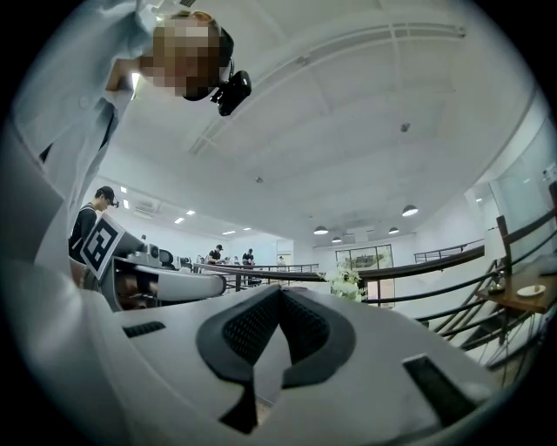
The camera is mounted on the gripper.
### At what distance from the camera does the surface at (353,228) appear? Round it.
629 centimetres

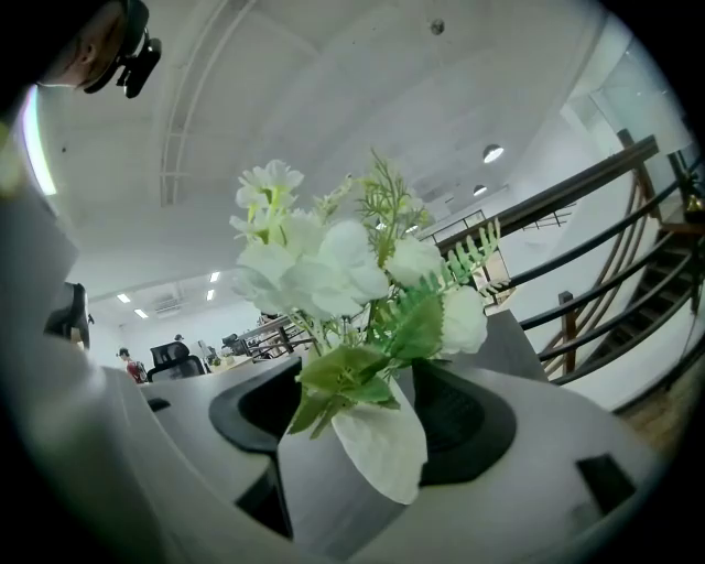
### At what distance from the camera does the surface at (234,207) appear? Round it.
272 centimetres

